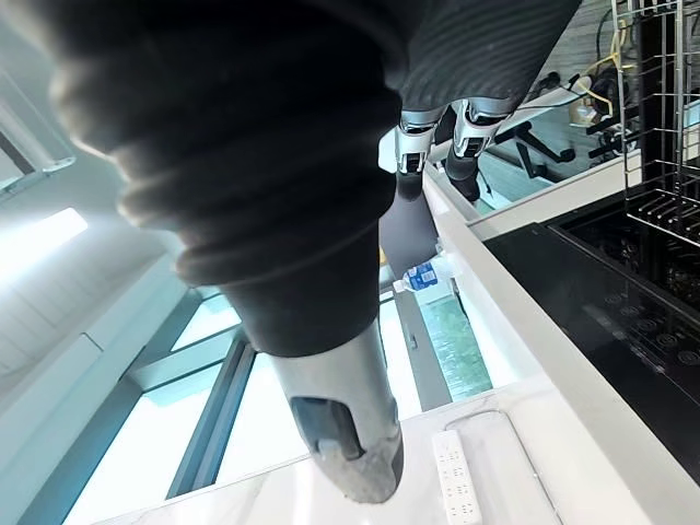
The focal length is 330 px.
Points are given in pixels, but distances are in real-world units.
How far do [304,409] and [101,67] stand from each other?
6.7 cm

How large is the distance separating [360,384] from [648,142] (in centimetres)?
67.1

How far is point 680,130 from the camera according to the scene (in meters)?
0.45

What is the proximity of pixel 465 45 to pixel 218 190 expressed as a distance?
89 millimetres

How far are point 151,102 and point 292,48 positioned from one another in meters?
0.02

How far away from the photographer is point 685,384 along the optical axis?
1.062ft

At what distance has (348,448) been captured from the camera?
0.236 feet

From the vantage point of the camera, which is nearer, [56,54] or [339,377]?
[56,54]

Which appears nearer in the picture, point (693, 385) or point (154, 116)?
point (154, 116)

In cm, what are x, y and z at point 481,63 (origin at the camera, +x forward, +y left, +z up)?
(10.3, -4.4, 6.6)

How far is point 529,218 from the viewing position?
0.71m

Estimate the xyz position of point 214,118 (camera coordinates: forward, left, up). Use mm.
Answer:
(48, 18, 23)

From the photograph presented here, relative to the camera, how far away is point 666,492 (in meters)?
0.17

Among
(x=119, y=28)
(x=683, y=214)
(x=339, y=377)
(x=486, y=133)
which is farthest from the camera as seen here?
(x=683, y=214)

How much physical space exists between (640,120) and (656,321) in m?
0.31

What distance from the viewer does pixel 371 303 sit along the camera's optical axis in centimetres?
6.8

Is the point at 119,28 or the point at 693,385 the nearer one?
the point at 119,28

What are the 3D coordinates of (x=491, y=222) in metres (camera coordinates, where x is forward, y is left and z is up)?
(0.765, -0.350, 0.124)

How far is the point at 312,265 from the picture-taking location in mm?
58

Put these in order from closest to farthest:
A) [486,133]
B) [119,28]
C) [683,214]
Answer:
[119,28] < [486,133] < [683,214]

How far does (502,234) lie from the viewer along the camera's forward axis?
68.6 centimetres

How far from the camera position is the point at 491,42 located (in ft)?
0.31

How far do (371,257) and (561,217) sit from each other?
2.408 feet
